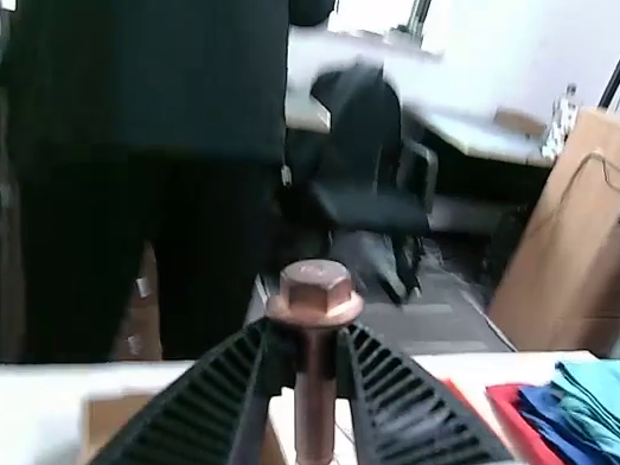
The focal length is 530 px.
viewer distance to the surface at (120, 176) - 0.79 m.
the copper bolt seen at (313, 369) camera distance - 0.13 m.
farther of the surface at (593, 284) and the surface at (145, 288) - The surface at (593, 284).
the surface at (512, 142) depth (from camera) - 1.93 m.
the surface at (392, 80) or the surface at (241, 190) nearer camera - The surface at (241, 190).
